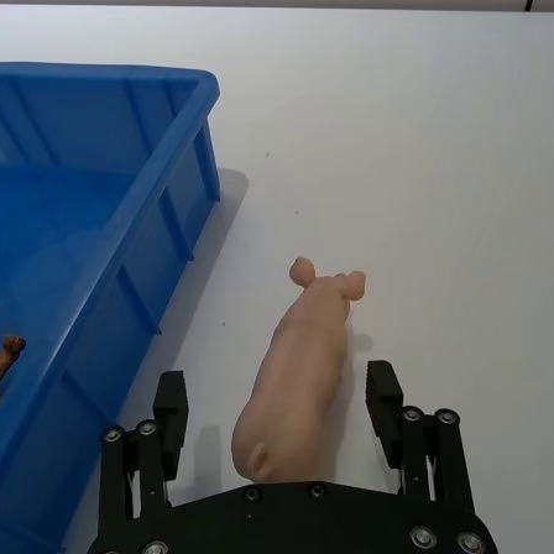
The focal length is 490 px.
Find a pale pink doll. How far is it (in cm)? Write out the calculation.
Position in the image: (302, 370)
Opposite edges: (259, 364), (339, 384)
Size in the image = √((339 - 259)² + (384 - 364)²) = 82 px
Real size ≈ 2.8 cm
Distance from the camera = focal length × real size / size in the image = 490 × 2.8 / 82 = 16.7 cm
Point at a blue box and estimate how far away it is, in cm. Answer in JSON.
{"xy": [56, 74], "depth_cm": 27.0}
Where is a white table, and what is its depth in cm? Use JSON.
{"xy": [487, 146], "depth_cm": 30.1}
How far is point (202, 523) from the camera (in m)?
0.10
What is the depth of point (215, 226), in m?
0.28
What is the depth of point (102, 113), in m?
0.28
